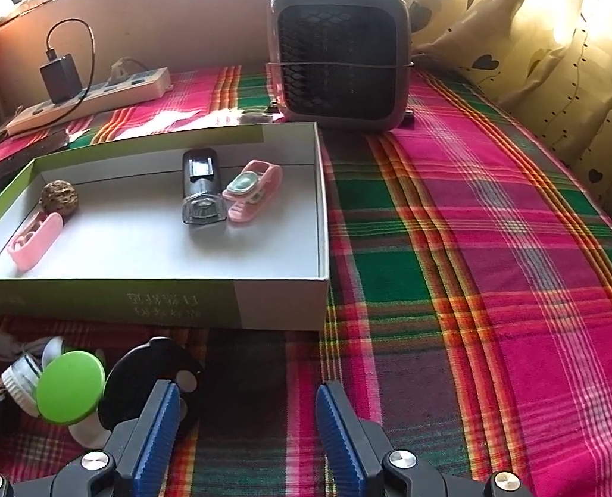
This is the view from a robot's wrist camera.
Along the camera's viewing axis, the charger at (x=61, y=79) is 0.388 metres out.
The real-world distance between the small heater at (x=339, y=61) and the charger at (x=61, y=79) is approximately 0.387 metres.
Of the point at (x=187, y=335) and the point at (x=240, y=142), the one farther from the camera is the point at (x=240, y=142).
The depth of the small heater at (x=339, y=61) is 0.268 metres.
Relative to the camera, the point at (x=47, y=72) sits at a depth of 0.374 metres.
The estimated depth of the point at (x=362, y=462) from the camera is 0.073 metres.
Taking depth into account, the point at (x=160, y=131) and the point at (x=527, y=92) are 0.518 metres apart.
